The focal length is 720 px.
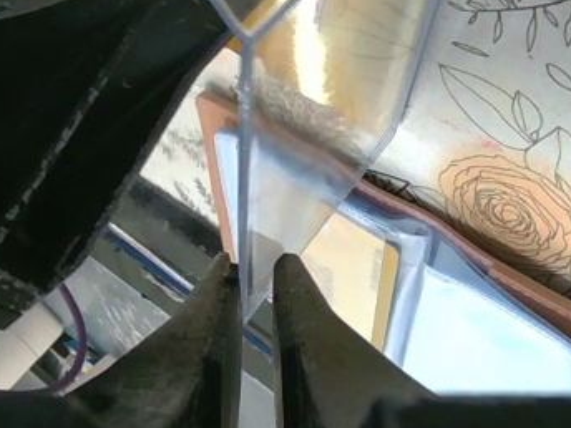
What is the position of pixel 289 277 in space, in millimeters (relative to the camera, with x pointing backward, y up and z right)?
(-124, -11, 1)

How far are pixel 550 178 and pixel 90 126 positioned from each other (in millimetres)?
98

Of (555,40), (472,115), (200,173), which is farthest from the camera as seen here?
(200,173)

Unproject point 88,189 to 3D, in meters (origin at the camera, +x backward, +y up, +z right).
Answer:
(-0.125, 0.004, -0.035)

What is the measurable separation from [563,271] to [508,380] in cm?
4.1

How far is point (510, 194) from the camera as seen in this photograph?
17.0 centimetres

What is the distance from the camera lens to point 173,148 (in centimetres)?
27.3

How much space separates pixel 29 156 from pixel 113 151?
21 millimetres

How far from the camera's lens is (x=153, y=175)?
30.7 centimetres

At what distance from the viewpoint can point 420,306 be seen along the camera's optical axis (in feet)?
0.68

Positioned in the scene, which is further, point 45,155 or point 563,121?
point 563,121

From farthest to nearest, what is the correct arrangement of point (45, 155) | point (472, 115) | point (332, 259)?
point (332, 259), point (472, 115), point (45, 155)

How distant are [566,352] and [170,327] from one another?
4.48 inches

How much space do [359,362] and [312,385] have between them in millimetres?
10

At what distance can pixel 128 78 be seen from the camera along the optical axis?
0.398 ft

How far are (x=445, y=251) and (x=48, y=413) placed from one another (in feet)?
0.55

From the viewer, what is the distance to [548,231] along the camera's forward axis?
0.561 feet

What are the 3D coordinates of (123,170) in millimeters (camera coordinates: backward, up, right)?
(-128, 8, -29)

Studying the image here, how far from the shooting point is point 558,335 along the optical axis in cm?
17.7

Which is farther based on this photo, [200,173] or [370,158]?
[200,173]

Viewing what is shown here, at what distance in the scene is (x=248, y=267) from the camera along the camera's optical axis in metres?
0.13

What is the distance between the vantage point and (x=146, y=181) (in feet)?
1.05

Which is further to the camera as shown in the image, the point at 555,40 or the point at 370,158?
the point at 370,158
